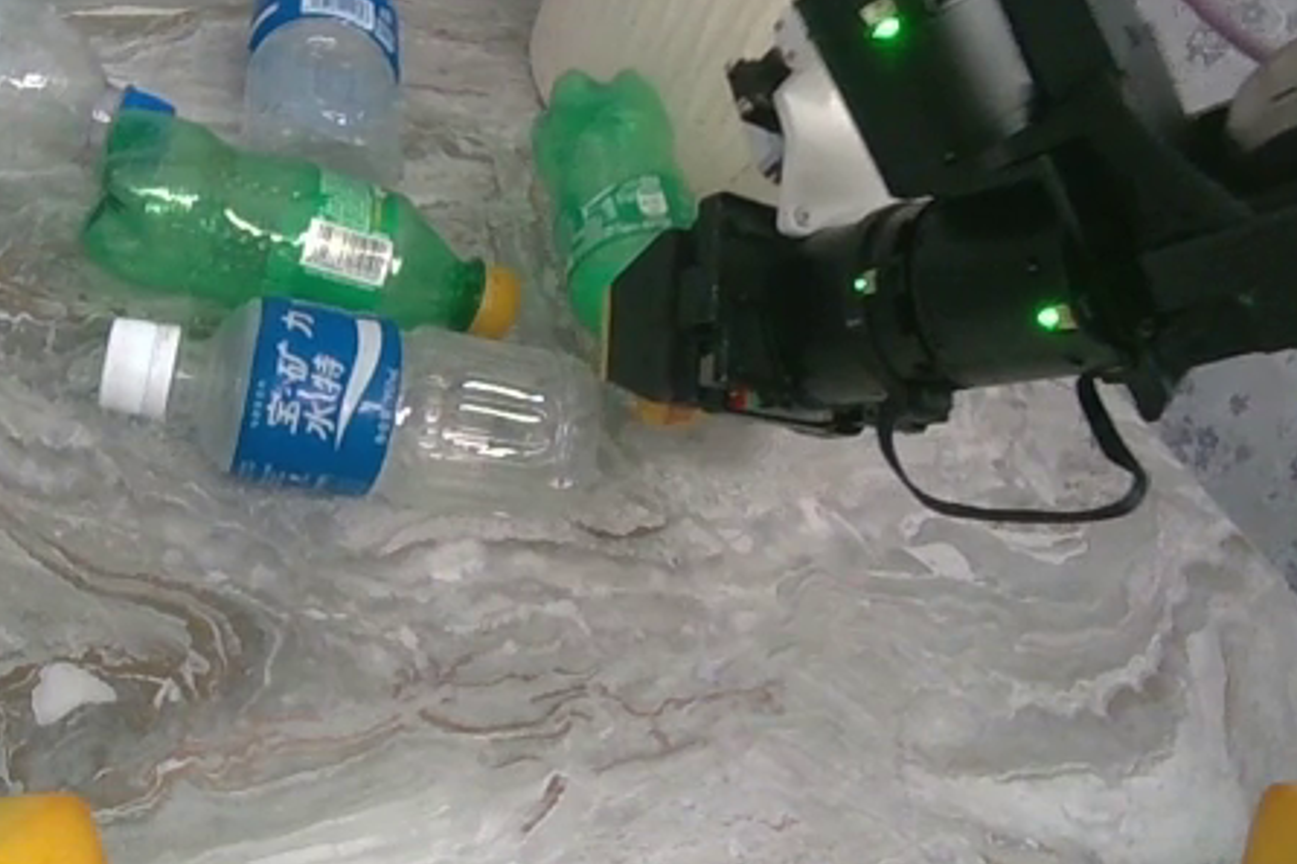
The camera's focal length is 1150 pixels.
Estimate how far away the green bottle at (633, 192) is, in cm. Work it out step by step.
Actual span ≈ 5.4 cm
Edges: (554, 212), (682, 181)
Span in the image = √((682 - 554)² + (212 - 181)²) = 132 px
Distance from the camera = focal length · actual span / span in the image = 1150 · 5.4 / 132 = 47.0 cm
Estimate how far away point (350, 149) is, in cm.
43.9
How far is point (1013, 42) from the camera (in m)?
0.265
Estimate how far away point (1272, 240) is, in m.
0.243
